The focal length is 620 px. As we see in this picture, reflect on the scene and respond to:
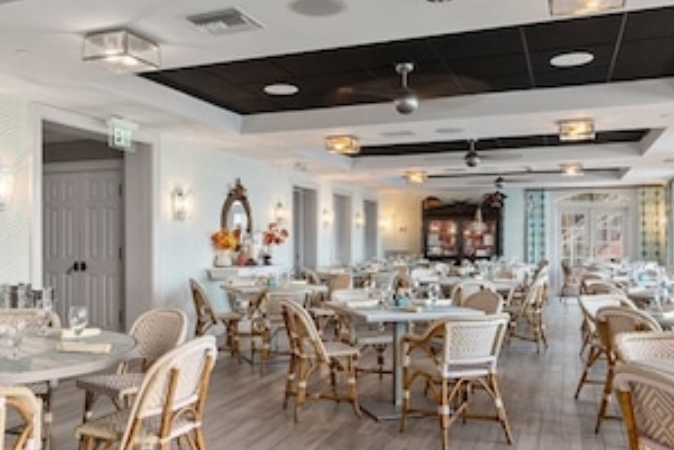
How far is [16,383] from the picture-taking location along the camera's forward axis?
264 cm

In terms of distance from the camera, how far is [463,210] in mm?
16642

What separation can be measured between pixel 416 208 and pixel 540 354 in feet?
32.7

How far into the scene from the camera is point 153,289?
7.50 m

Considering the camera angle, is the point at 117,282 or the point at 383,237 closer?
the point at 117,282

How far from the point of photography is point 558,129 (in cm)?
724

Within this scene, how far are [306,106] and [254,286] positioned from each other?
7.57 feet

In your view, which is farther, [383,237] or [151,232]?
[383,237]

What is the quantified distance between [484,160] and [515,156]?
0.52 metres

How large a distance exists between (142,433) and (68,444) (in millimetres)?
1679

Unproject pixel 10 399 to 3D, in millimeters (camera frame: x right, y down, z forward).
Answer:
(-1140, 608, 2129)

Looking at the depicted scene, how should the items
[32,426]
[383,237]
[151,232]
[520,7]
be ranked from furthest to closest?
[383,237] > [151,232] > [520,7] > [32,426]

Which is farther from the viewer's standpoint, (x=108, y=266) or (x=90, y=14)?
(x=108, y=266)

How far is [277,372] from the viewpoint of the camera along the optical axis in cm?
659

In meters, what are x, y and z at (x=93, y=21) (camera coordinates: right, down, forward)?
(-1.49, -1.23, 3.79)

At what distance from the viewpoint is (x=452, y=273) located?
11.5 metres

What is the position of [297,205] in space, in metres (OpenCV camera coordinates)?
(-0.82, -0.37, 12.71)

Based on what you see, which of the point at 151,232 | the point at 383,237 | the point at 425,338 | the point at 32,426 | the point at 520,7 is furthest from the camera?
the point at 383,237

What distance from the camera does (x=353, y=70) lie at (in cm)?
593

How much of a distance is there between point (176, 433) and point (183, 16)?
240 centimetres

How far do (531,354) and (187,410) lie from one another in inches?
221

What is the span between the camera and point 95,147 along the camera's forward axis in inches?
322

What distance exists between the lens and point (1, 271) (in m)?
5.59
